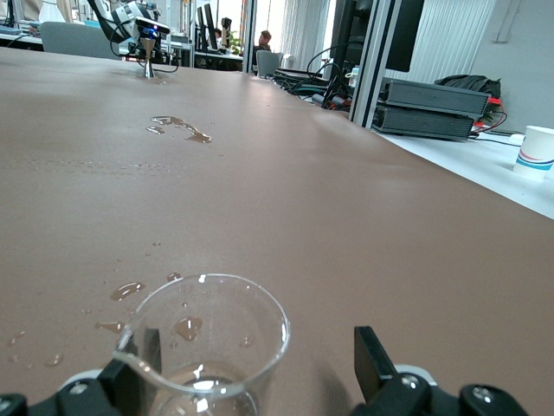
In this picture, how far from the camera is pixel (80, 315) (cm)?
I'd estimate 18 centimeters.
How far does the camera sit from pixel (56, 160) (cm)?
That's 36 centimeters.
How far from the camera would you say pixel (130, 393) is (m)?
That's 0.12 meters.
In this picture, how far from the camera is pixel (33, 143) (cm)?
Somewhere near 41 centimeters.
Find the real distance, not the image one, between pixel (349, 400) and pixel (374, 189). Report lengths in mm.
About 292 millimeters, straight-line.
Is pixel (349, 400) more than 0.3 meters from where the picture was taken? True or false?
False
